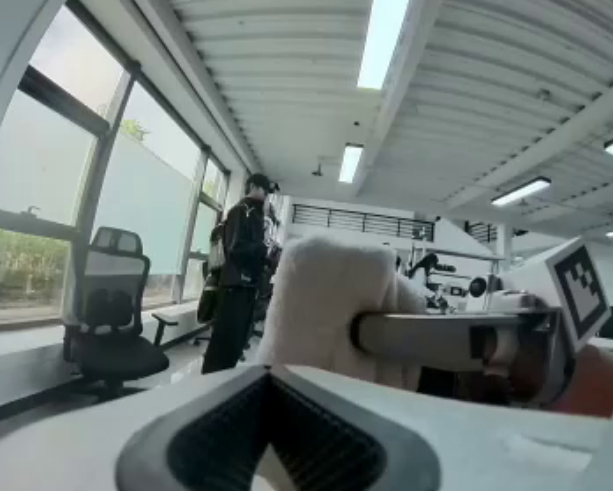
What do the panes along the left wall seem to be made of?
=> Glass
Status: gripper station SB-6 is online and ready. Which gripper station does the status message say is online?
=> SB-6
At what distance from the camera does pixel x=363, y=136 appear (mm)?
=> 3285 mm from the camera.
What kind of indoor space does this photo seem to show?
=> A workshop or office
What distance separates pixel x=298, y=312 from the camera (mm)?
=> The depth is 161 mm.
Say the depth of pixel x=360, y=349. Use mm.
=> The camera is 160 mm from pixel x=360, y=349.
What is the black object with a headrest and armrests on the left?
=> It is an office chair.
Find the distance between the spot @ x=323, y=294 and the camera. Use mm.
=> Depth: 162 mm.
